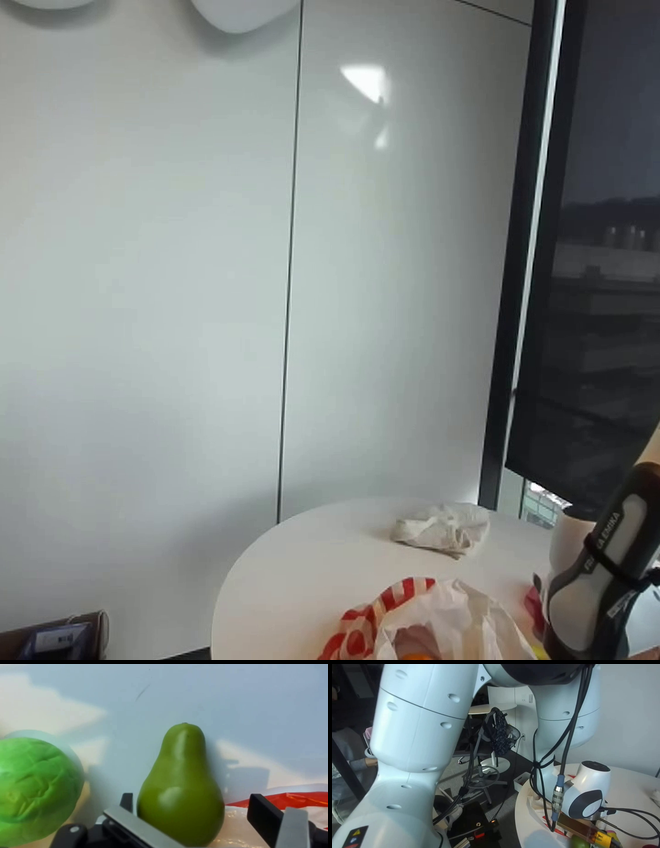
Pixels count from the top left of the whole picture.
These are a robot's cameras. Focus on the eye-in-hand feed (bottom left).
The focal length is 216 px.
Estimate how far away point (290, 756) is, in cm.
18.5
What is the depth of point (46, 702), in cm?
17.7
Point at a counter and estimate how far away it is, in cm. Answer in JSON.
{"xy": [226, 698], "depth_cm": 17.2}
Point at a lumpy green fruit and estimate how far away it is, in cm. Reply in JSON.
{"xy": [20, 787], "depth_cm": 13.1}
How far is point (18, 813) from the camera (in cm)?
13.2
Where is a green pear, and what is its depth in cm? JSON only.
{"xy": [180, 790], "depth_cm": 13.7}
